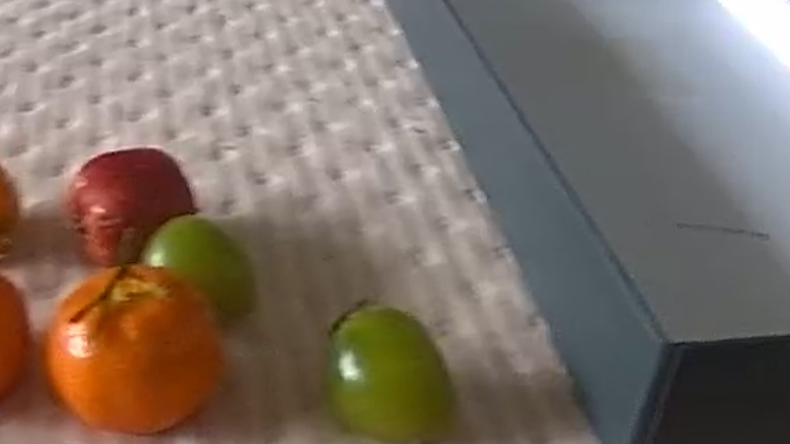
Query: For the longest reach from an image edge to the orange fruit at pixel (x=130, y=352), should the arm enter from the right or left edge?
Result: right
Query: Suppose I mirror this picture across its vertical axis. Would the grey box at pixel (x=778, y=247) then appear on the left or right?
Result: left
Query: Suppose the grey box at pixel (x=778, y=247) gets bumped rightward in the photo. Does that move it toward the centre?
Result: no
